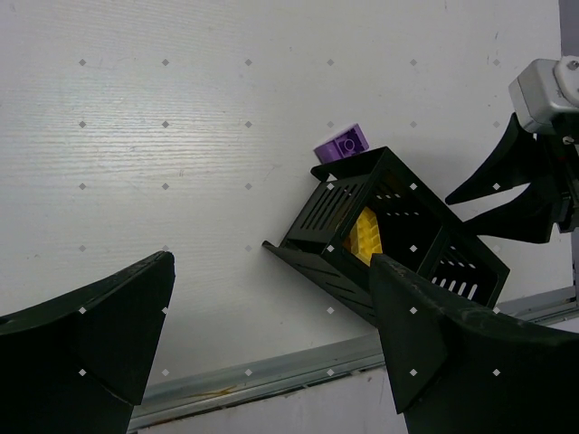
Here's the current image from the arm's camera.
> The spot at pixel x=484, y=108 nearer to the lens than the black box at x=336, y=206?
nope
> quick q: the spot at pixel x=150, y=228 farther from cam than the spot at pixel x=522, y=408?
yep
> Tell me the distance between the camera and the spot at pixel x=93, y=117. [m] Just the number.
0.319
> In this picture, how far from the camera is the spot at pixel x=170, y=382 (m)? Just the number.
0.345
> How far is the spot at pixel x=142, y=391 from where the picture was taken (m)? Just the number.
0.119
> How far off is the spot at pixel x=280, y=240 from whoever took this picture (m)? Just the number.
0.391
